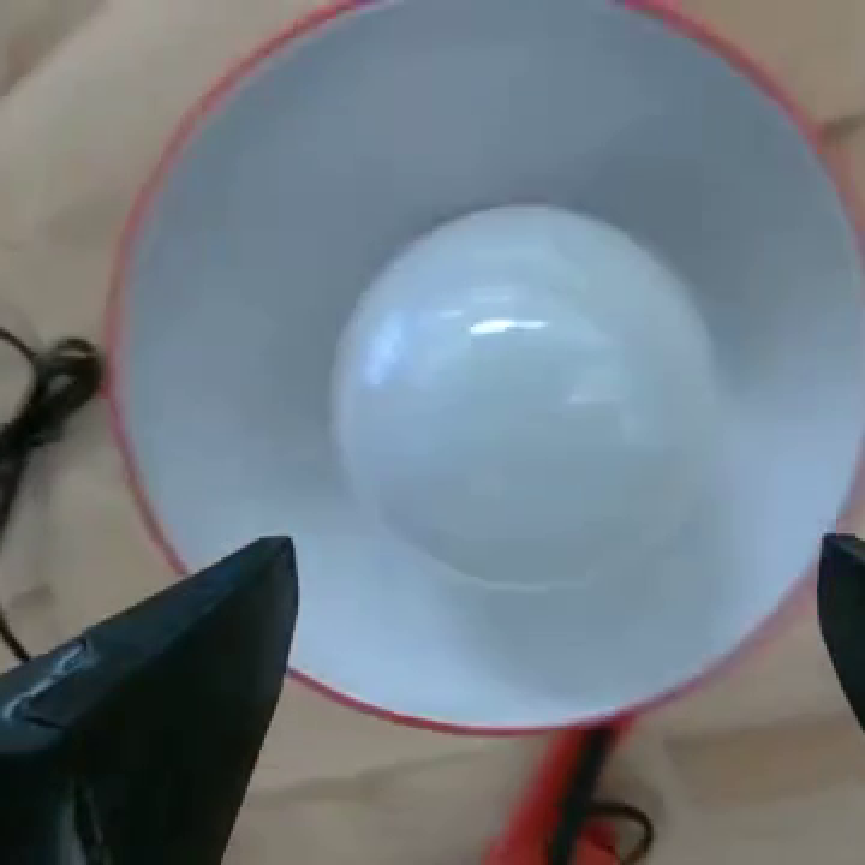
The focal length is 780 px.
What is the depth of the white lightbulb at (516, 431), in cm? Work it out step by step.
Actual size: about 5.8 cm
Edges: (486, 585), (561, 210)
Size in pixels = sqrt((561 - 486)^2 + (585 - 210)^2) = 382 px
Depth = focal length * actual size / size in pixels = 780 * 5.8 / 382 = 11.8 cm
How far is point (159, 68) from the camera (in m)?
0.266
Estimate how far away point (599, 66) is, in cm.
10.5
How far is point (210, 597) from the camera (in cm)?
8.3
